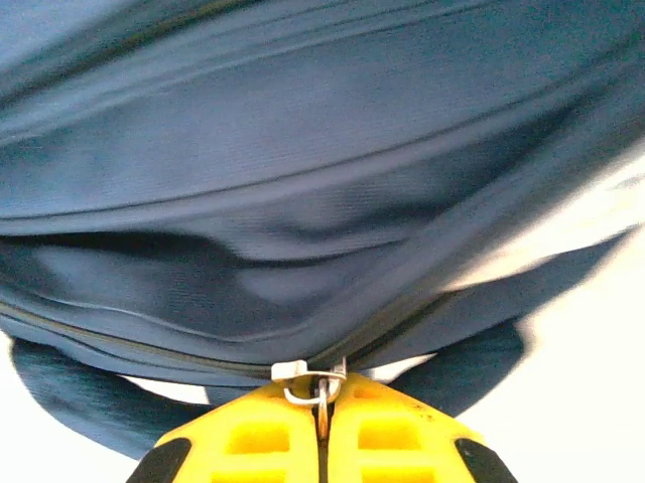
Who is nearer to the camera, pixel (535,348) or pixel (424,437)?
pixel (424,437)
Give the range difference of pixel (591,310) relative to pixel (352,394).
0.065 m
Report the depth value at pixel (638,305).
0.141 m
